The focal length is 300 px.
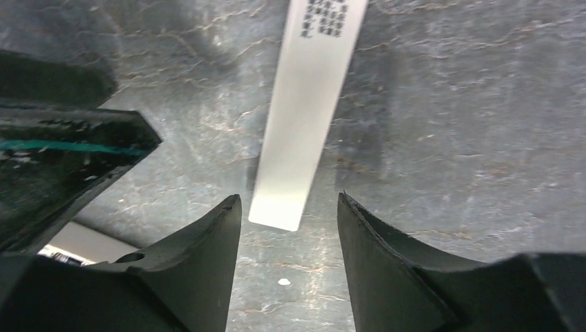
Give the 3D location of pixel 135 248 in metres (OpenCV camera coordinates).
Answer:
(-0.101, 0.053, 0.192)

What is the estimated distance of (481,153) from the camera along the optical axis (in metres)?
0.142

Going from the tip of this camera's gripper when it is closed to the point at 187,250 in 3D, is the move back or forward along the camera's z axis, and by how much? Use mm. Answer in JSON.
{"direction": "back", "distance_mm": 69}

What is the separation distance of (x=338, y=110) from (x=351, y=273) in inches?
2.80

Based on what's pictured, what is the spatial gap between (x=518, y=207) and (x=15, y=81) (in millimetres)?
236

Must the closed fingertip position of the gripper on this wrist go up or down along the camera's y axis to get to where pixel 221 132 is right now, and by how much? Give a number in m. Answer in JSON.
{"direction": "up", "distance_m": 0.034}

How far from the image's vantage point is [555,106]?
0.129 m

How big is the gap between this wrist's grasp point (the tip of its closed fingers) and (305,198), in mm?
16

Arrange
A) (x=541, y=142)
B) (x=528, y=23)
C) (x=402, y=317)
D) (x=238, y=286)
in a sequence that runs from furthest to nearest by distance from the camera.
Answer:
(x=238, y=286) → (x=541, y=142) → (x=528, y=23) → (x=402, y=317)

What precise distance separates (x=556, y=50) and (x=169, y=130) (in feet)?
0.566

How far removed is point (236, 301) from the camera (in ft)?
0.694

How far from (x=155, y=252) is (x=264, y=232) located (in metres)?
0.102

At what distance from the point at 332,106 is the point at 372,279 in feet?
0.260

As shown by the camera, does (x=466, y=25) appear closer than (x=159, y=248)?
No

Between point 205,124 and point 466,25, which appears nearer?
point 466,25

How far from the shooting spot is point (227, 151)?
153 mm

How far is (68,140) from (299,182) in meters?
0.103

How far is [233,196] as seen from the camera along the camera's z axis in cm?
14.1

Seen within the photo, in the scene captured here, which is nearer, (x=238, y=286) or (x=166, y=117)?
(x=166, y=117)

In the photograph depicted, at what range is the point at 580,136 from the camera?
134mm

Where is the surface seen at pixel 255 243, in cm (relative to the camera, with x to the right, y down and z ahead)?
(-2.2, 4.7, 18.2)

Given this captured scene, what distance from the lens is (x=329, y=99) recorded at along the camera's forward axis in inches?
5.33

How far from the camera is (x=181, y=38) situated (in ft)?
0.420

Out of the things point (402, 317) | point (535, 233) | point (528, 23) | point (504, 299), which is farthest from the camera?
point (535, 233)

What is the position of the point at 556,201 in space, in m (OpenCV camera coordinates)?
(0.136, 0.018, 0.151)

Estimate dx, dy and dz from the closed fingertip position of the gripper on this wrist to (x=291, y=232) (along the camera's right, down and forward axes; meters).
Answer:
(0.001, 0.021, 0.026)

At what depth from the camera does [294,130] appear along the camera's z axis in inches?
5.67
